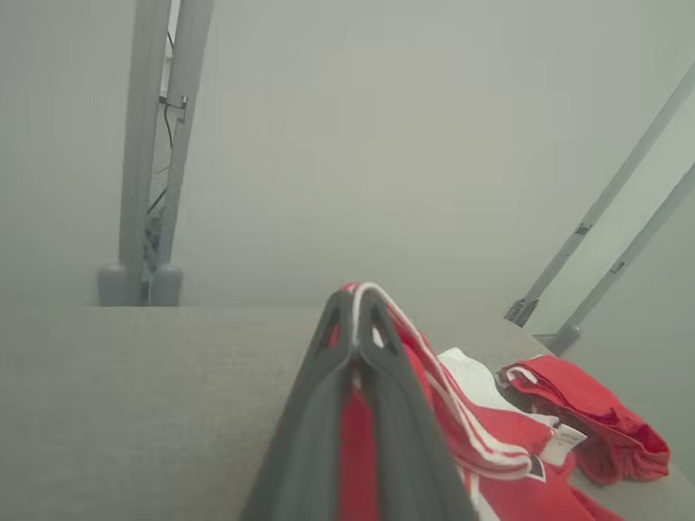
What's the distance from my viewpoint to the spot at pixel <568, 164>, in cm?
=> About 79.8 cm from the camera.
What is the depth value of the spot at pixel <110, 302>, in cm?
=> I'd say 58.1 cm.
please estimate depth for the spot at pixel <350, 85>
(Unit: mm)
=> 529 mm from the camera.
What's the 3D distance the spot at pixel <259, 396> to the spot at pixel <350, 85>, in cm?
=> approx 45.0 cm
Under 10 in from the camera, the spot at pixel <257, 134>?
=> No.
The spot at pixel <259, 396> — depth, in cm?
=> It's about 28.2 cm away.
